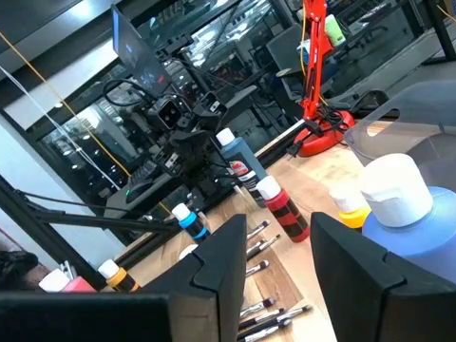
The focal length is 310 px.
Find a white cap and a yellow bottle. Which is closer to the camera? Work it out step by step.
White cap: at (396, 194), depth ≈ 14.5 cm
Yellow bottle: at (354, 209), depth ≈ 28.2 cm
Comparison: 14.5 < 28.2
Answer: white cap
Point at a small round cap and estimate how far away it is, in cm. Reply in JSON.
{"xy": [109, 269], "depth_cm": 53.1}
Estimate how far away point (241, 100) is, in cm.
125.4
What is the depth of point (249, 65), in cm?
348.3
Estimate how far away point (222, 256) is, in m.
0.072
